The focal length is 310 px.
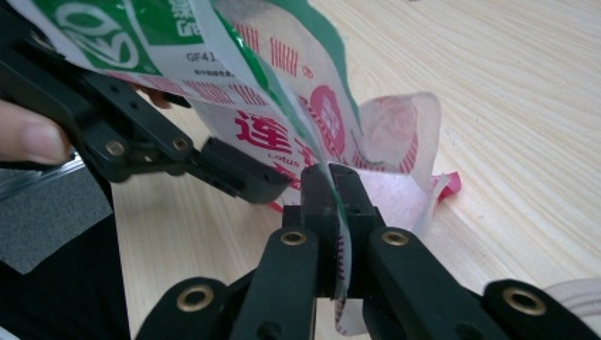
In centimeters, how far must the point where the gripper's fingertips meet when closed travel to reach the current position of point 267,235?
11.7

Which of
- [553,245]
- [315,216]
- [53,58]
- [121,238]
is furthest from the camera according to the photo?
[121,238]

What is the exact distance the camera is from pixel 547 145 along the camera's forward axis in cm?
22.6

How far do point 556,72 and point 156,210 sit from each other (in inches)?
14.06

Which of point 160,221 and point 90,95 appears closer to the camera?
point 90,95

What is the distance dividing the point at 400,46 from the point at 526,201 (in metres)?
0.195

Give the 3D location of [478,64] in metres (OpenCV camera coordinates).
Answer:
(0.167, -0.098, 0.286)

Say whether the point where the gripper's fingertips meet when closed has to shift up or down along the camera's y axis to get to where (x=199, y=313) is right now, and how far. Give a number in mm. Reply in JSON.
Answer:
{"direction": "down", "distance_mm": 18}

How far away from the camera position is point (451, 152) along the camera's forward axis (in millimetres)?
235

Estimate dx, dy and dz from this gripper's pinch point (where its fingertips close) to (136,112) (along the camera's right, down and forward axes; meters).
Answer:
(-0.071, -0.028, 0.004)

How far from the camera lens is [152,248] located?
0.225m

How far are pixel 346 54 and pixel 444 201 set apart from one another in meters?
0.189

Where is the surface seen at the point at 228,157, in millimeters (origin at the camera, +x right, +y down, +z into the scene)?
(-30, -5, 131)

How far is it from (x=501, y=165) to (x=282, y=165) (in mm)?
175

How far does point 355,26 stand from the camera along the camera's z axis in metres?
0.352

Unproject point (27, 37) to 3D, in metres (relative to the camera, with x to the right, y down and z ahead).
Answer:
(-0.096, -0.047, 0.108)

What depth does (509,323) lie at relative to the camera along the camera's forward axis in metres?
0.052

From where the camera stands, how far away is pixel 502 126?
0.792 ft

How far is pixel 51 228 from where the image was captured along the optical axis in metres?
1.039

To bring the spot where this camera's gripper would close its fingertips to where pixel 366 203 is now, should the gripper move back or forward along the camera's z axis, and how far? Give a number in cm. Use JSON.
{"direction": "back", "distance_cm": 2.9}

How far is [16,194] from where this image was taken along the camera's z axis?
3.782ft

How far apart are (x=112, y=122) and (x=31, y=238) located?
125.7cm

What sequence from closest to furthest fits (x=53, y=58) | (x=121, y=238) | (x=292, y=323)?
(x=292, y=323)
(x=53, y=58)
(x=121, y=238)

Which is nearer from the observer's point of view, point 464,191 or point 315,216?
point 315,216

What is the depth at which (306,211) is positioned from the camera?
0.262 ft

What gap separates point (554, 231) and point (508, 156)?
0.060 meters
